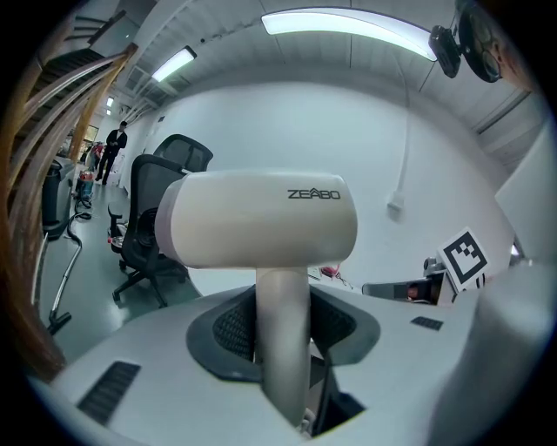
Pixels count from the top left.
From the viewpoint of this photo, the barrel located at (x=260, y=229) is 8.2 centimeters away.
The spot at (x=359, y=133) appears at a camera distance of 72.3 centimeters.
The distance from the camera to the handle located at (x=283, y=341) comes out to 7.6 centimeters.
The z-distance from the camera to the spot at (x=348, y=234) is 8.7 centimeters.
